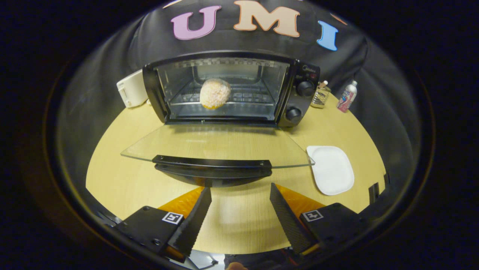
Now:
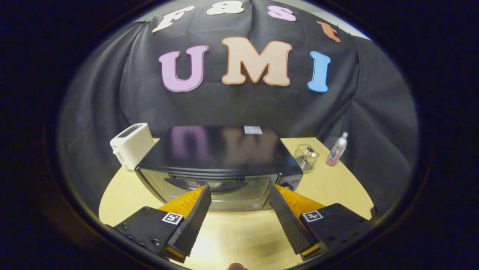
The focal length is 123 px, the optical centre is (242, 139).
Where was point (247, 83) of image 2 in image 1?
[258, 31]
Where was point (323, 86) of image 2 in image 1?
[332, 45]
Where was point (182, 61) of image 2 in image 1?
[194, 18]
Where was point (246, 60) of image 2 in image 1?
[257, 15]
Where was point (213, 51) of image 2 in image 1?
[225, 10]
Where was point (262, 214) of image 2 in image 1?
[275, 136]
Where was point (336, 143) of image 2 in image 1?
[347, 89]
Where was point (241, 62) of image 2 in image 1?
[253, 16]
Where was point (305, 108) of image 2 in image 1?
[315, 60]
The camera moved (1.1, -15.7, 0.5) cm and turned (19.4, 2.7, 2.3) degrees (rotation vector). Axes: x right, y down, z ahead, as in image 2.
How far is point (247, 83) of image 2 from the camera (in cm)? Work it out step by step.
Match in image 1: (258, 31)
Lens distortion: too large to triangulate
Depth ≈ 55.4 cm
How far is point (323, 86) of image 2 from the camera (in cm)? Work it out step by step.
Match in image 1: (332, 45)
Lens distortion: too large to triangulate
Depth ≈ 55.5 cm
